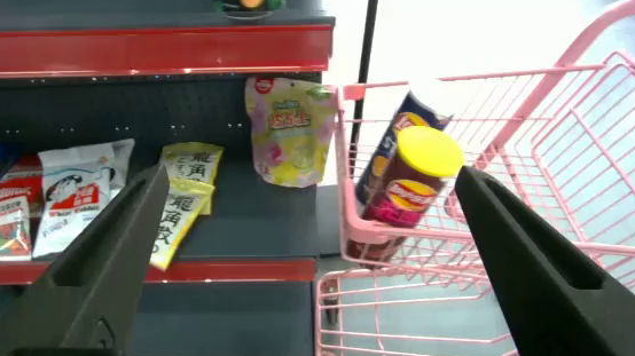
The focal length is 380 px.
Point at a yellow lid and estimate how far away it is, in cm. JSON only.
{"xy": [429, 150], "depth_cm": 38.0}
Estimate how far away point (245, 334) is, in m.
0.951
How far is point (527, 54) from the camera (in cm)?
216.8
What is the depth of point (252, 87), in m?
0.682
